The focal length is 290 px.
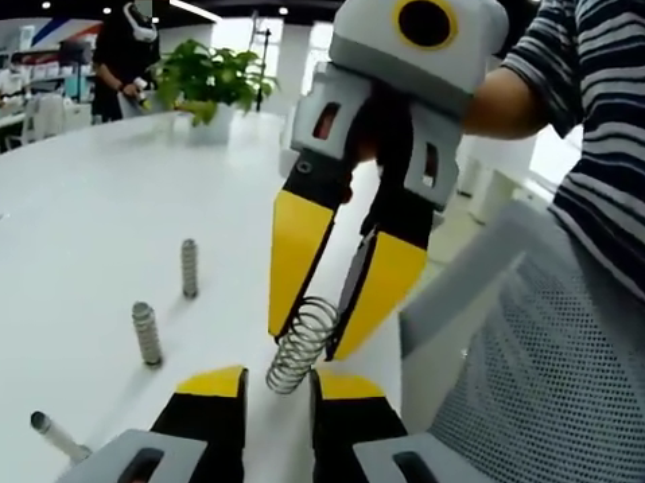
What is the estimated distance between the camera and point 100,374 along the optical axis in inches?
5.60

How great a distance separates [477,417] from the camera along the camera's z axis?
17.0 cm

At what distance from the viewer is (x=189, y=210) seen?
0.388 m

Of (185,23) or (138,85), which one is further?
(185,23)

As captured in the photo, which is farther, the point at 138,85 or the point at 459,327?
the point at 138,85

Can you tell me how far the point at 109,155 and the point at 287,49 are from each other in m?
4.614

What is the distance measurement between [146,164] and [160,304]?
17.89 inches

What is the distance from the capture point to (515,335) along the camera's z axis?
19.0cm

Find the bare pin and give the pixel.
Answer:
(59, 435)

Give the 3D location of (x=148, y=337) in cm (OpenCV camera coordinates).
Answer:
(-11.2, 6.4, 15.4)

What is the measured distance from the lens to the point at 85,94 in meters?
2.483

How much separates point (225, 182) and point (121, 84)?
44.36 inches

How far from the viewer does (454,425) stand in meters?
0.180

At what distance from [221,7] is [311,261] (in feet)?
18.432

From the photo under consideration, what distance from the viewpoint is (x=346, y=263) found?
355 millimetres

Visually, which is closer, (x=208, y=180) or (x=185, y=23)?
(x=208, y=180)

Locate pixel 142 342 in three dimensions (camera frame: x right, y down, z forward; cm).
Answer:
(-11.8, 6.9, 15.4)

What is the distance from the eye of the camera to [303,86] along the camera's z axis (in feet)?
13.997
